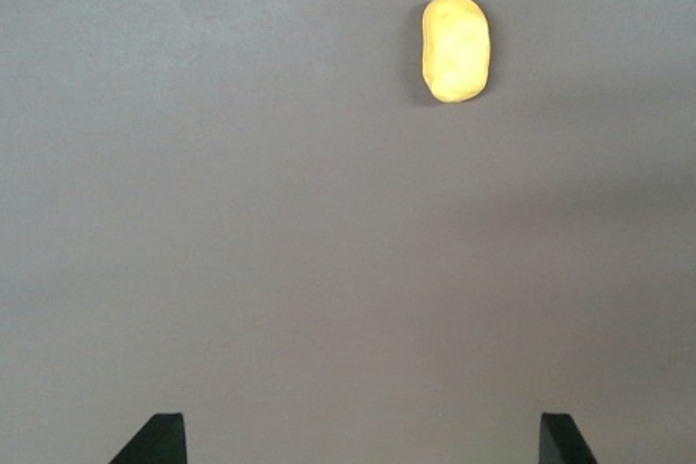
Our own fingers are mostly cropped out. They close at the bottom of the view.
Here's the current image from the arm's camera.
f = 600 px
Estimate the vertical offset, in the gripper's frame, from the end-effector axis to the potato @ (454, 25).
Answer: Up by 20.1 centimeters
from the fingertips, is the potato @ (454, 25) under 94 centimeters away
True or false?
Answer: True
